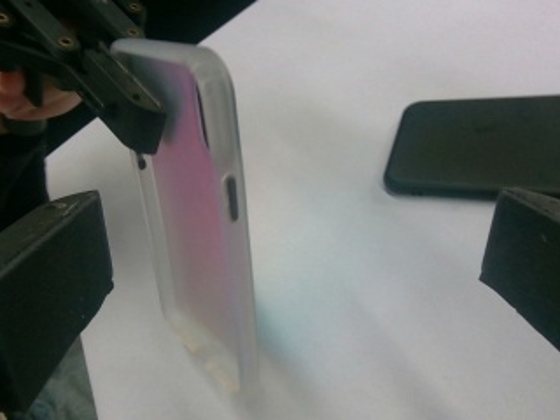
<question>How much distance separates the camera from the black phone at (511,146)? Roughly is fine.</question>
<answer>Close to 22cm.</answer>
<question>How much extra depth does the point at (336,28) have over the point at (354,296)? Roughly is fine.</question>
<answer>Looks like 17cm.</answer>
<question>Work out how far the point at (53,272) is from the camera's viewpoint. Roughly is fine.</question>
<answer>About 7cm.</answer>
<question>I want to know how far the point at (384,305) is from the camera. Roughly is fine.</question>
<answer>Roughly 20cm from the viewpoint.</answer>
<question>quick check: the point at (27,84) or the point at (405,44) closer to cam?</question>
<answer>The point at (27,84) is in front.</answer>
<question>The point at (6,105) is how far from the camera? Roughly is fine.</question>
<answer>About 18cm.</answer>
